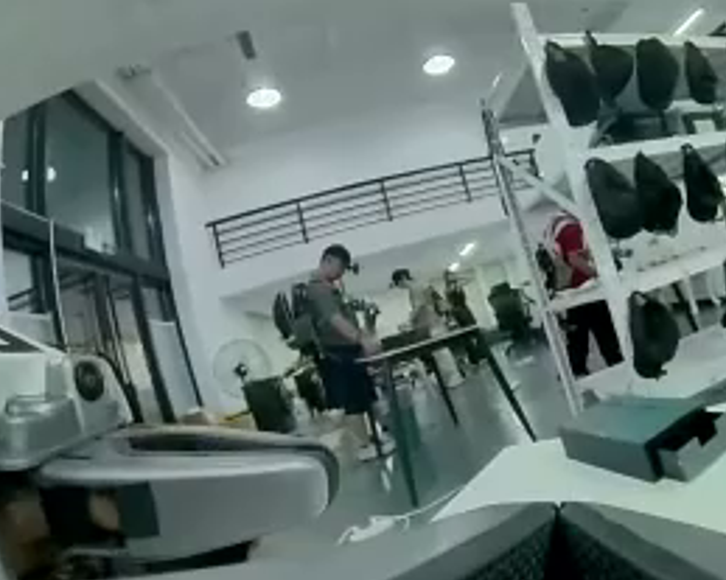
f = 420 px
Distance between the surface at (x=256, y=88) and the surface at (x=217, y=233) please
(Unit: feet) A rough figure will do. 9 feet
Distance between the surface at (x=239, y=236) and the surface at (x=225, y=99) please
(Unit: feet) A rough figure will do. 8 feet
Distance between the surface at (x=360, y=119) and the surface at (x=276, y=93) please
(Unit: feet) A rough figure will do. 5 feet
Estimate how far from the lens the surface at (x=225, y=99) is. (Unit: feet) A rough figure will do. 21 feet
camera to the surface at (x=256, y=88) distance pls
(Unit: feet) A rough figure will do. 20 feet
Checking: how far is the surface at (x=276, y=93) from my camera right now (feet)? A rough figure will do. 21 feet
